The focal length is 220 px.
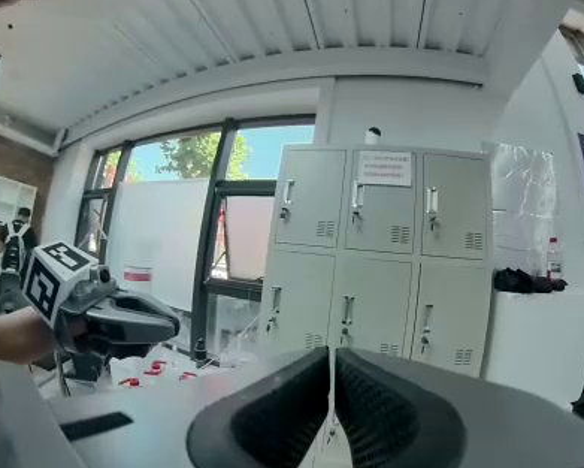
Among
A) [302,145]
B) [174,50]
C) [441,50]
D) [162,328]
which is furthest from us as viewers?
[174,50]

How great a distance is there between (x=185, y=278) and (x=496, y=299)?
88.53 inches

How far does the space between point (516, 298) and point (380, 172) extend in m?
0.75

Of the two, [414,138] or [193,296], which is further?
[193,296]

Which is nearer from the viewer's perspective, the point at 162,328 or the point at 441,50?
the point at 162,328

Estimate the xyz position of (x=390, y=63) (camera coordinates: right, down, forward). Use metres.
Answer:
(0.696, -1.296, 1.347)

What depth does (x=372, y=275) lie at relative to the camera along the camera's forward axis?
0.82 meters

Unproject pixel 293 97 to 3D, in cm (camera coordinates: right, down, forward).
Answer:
(-1.6, -113.9, 173.5)

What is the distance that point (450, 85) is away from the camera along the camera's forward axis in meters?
1.30

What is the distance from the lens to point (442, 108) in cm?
129.3

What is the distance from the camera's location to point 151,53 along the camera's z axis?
167.9 cm

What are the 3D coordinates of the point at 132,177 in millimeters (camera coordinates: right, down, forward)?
(-2067, -709, 2633)

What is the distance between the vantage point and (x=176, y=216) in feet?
7.13

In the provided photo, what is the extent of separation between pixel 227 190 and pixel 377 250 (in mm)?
1499

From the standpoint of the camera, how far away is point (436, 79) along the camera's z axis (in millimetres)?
1336

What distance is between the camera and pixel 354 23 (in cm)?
124.8

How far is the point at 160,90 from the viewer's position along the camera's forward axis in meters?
2.09

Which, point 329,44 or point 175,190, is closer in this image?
point 329,44

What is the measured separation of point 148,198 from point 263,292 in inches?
84.87

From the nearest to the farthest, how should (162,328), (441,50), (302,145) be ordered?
(162,328) < (302,145) < (441,50)

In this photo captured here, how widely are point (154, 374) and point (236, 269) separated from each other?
0.99m

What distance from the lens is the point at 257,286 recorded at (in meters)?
1.75

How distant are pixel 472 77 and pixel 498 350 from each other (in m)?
1.88
